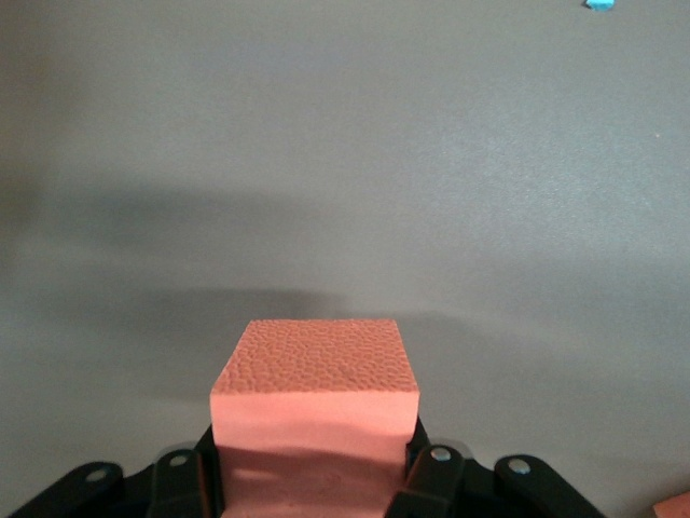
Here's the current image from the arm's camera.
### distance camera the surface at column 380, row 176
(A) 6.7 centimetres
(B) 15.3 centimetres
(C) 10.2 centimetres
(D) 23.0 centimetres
D

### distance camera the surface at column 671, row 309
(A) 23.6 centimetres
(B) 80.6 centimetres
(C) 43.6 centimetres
A

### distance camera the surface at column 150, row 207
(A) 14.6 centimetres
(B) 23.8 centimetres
B

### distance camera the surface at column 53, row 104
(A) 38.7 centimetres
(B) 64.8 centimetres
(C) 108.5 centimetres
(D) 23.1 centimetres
D

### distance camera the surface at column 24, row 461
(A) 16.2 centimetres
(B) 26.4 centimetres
B

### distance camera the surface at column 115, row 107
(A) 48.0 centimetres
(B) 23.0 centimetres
B

